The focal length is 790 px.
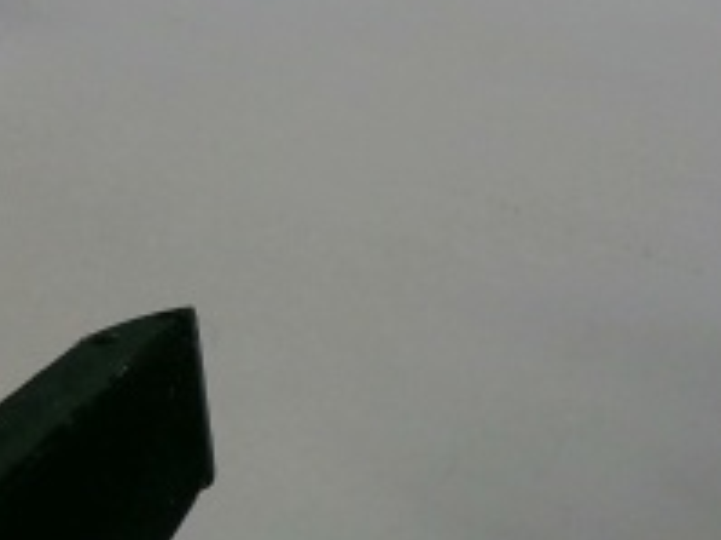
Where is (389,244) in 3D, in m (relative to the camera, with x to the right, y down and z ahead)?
(0.009, -0.007, 0.228)

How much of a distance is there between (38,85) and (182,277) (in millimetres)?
152

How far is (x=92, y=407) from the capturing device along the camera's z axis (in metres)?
0.076

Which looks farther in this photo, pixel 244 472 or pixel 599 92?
pixel 599 92

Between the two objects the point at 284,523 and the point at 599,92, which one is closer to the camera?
the point at 284,523

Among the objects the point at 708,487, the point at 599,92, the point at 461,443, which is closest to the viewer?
the point at 708,487

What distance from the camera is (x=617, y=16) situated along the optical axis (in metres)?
0.302

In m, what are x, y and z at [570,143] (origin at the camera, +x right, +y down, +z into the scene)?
(0.068, -0.041, 0.247)

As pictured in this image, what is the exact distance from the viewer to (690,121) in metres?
0.244

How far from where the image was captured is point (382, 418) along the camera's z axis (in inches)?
7.24

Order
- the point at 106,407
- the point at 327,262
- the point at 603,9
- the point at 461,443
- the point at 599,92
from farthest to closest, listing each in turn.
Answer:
the point at 603,9
the point at 599,92
the point at 327,262
the point at 461,443
the point at 106,407

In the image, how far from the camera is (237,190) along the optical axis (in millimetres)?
262

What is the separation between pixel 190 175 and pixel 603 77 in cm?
14.5

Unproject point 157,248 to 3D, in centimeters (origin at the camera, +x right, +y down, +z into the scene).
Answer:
(-5.9, -0.6, 24.8)

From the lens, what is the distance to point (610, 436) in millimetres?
166

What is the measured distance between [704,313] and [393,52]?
0.573ft

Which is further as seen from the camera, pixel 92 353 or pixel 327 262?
pixel 327 262

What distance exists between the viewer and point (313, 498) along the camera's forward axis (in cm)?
17.3

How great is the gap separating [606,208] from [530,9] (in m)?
0.134

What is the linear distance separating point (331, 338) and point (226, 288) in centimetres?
3.9

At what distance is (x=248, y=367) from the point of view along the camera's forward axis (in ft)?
0.670

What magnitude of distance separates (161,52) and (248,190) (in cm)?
11.6

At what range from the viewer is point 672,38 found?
0.929 feet
